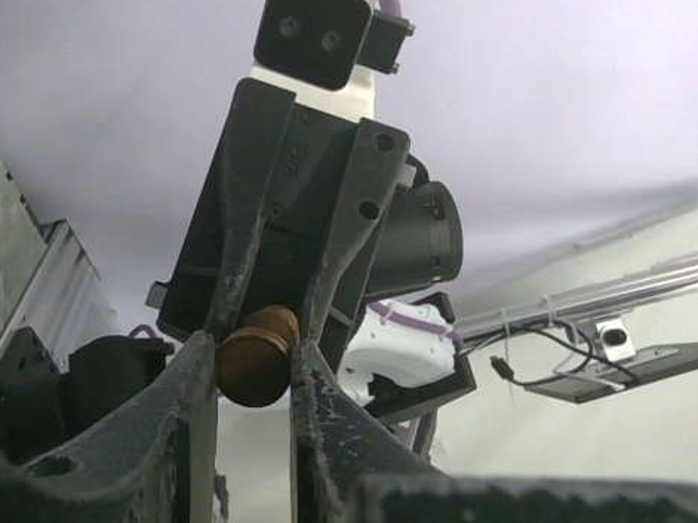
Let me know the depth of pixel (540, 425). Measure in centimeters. Close to 102.9 centimeters.
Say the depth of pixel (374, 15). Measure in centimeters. Around 26.1 centimeters.
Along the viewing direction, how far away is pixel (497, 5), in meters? Depth: 0.673 meters.
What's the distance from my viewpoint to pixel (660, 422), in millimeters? About 1053 millimeters from the camera.
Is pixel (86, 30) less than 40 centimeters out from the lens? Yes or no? no
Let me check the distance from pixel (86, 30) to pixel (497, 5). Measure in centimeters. It's about 41.9 centimeters.
